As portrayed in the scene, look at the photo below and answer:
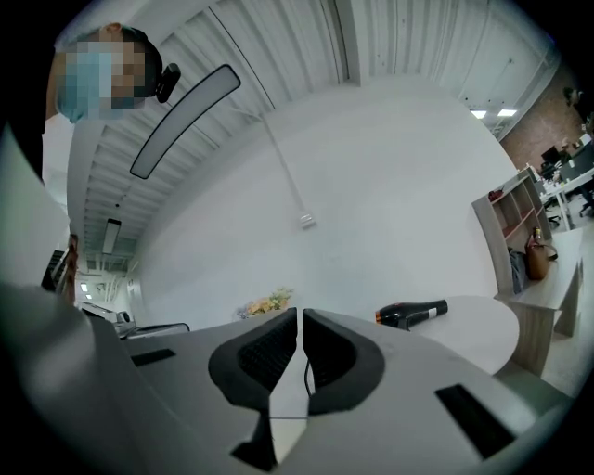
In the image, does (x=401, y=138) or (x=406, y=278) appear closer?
(x=406, y=278)

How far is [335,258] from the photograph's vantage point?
29.68 inches

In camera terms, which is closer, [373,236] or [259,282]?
[373,236]

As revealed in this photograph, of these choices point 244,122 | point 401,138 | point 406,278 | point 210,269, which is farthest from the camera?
point 244,122

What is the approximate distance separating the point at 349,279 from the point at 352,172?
646mm

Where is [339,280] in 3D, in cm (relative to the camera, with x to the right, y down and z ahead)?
(22.1, 23.8, 72.8)

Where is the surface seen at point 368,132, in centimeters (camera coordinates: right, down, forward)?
(49.9, -75.5, 80.8)

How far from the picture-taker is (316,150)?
899 millimetres

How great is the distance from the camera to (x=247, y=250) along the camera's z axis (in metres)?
0.93

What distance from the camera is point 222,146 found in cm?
125.4

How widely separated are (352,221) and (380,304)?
0.48 meters

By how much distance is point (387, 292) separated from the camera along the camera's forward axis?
641 millimetres

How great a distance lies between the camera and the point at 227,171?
1.13 metres

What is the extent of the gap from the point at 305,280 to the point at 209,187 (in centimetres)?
122.1

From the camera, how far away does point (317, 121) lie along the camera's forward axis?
3.101 feet

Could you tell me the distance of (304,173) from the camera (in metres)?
0.89

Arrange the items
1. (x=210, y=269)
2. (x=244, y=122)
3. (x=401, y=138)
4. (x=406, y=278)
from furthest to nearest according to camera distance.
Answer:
(x=244, y=122) > (x=210, y=269) > (x=401, y=138) > (x=406, y=278)

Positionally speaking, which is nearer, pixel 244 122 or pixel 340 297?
pixel 340 297

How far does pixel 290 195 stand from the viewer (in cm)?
89.7

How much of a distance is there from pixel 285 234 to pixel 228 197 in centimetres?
62.1

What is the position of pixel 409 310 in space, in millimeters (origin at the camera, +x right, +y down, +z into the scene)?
(372, 246, 364)

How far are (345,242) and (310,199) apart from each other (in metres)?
0.34

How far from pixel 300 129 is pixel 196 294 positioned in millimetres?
1661
